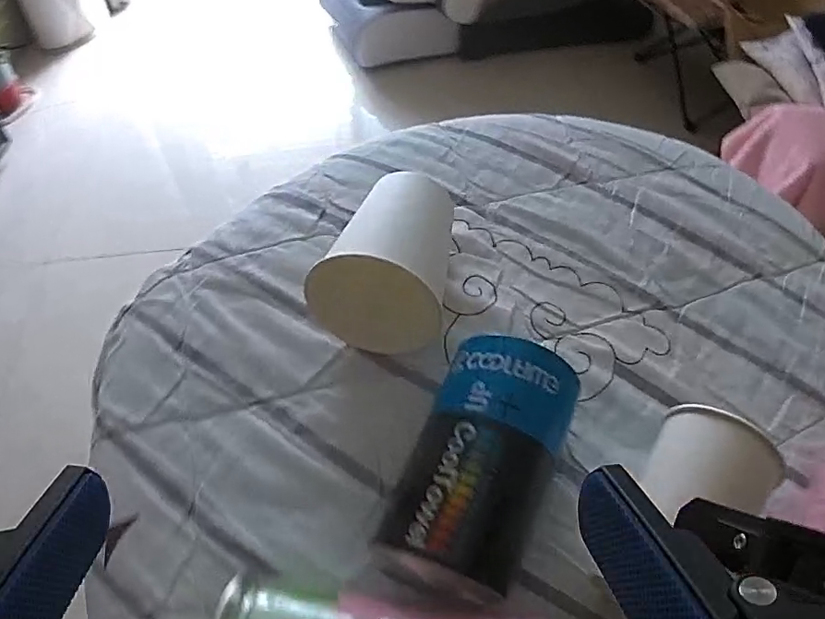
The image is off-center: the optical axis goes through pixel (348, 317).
Tell me the x, y and z of the white cup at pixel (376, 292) as seen from the camera, in m, with x right, y up, z backward.
(0.018, 0.007, -0.282)

